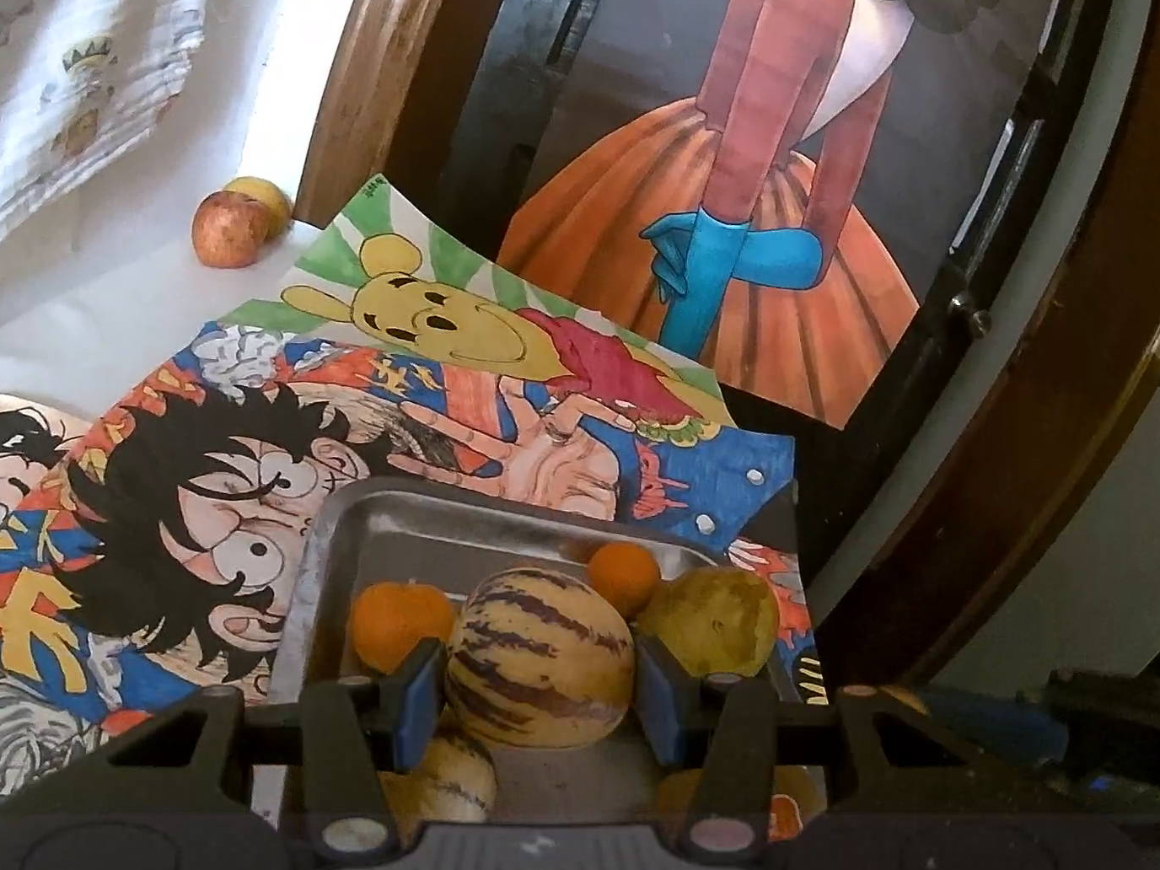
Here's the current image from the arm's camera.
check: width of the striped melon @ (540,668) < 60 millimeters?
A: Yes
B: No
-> A
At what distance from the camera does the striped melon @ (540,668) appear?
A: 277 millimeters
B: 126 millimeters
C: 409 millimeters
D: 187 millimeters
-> B
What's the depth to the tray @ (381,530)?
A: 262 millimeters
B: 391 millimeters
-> A
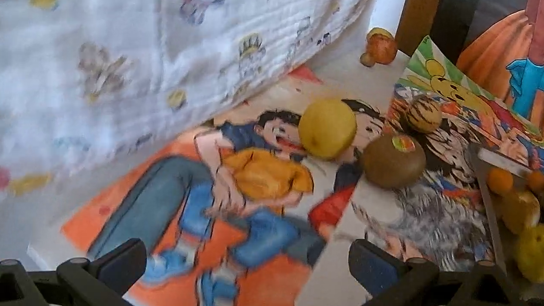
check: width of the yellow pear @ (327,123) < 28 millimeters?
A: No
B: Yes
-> A
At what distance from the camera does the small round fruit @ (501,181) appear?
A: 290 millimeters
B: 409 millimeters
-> A
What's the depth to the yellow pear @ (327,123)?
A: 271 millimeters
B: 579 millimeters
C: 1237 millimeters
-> A
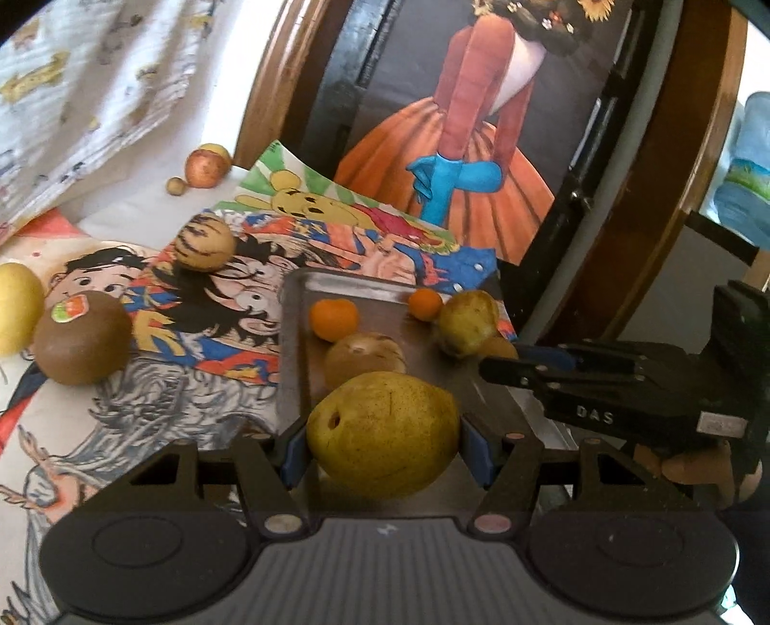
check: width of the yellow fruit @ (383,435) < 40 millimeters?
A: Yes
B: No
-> B
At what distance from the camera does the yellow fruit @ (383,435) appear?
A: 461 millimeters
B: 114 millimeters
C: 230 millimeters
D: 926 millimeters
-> B
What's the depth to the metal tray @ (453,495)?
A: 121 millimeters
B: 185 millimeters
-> B
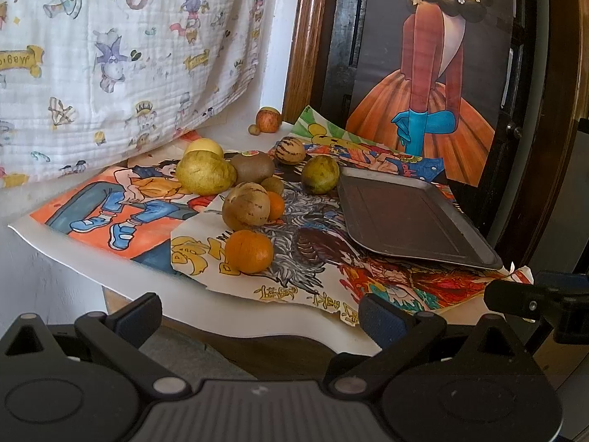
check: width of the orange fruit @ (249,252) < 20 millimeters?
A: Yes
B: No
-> B
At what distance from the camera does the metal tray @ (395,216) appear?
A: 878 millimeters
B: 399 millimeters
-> B
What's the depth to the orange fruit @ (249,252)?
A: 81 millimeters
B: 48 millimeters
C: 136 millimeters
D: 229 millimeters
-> D
